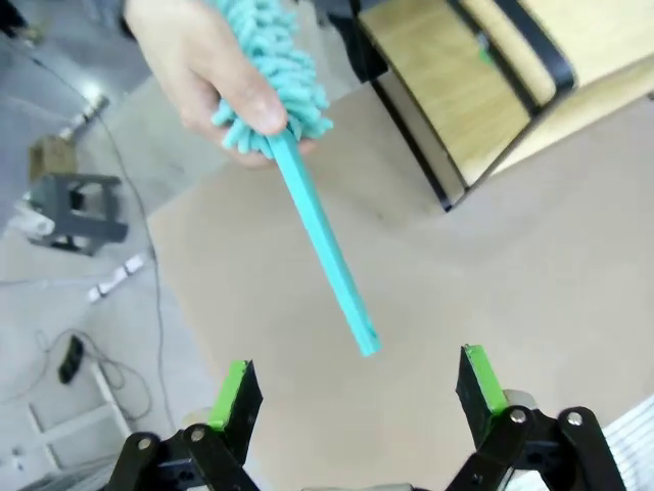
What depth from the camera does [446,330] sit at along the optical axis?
17.57 inches

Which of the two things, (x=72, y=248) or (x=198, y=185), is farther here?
(x=72, y=248)

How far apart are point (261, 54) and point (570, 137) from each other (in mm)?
425

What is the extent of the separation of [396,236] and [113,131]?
5.987 feet

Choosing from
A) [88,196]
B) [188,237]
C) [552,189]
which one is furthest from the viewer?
[88,196]

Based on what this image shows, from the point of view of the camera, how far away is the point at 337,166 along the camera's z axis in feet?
1.564

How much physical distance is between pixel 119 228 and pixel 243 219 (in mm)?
1397

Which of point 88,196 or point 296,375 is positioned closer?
point 296,375

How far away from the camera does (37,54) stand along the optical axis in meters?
1.833

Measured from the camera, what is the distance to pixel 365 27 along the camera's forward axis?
31.1 cm

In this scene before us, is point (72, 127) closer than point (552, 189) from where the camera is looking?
No

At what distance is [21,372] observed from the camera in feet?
5.840

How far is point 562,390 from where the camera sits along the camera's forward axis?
412 millimetres

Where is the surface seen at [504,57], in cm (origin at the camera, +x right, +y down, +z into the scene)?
(6.7, -7.5, 11.9)

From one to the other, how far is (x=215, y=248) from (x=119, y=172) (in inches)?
59.04

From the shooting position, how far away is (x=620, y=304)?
395 mm

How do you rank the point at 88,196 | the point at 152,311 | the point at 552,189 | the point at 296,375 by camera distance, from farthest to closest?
the point at 88,196 → the point at 152,311 → the point at 296,375 → the point at 552,189

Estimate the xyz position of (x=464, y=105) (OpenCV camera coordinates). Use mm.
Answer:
(116, -126, 290)

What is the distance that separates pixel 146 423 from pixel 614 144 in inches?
78.79

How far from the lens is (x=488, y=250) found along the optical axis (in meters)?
0.436

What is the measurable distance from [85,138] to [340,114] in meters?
1.912

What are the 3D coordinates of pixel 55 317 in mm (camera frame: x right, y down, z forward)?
(-1564, 373, 1685)

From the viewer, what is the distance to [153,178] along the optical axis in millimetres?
1583
